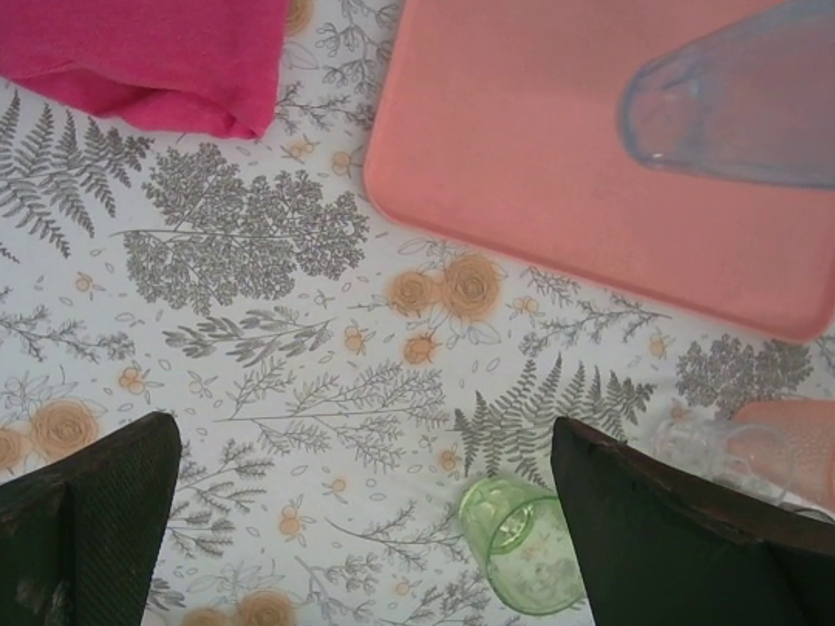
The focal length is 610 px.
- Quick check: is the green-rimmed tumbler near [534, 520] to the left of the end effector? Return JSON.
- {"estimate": false}
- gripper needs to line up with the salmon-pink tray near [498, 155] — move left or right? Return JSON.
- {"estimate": "right"}
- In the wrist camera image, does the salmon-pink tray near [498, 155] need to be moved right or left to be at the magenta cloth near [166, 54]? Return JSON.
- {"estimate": "left"}
